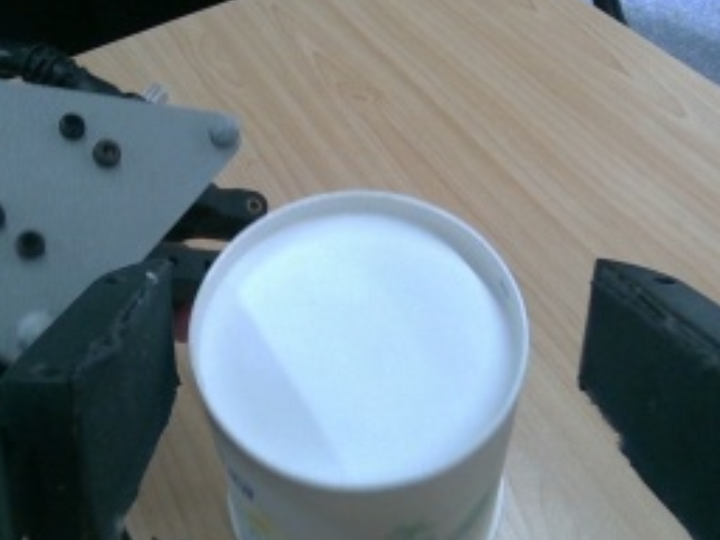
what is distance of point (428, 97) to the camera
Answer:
0.412 metres
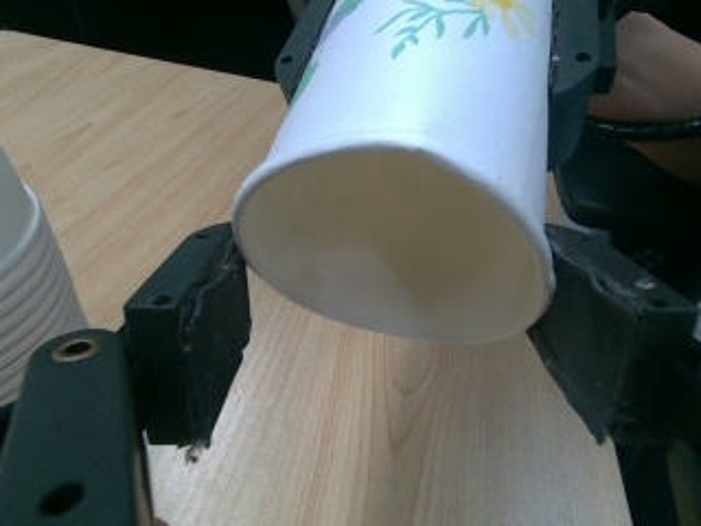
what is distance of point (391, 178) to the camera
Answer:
0.071 metres
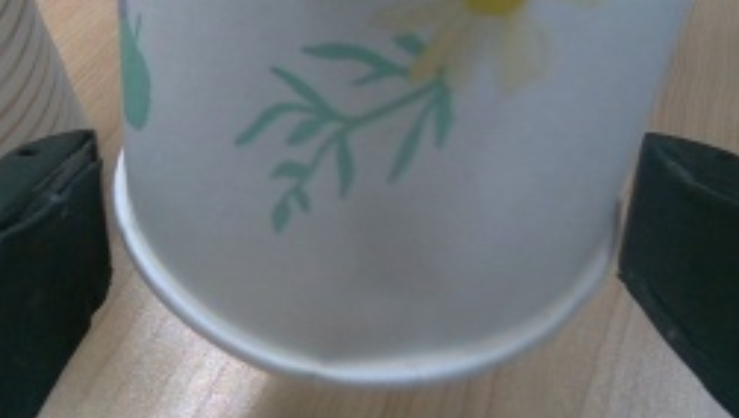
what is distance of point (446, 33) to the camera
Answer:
0.056 metres
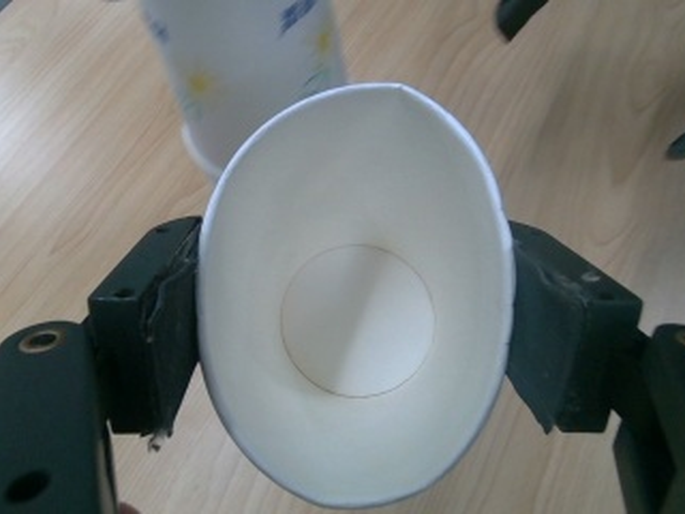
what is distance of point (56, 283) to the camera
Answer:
0.273 metres
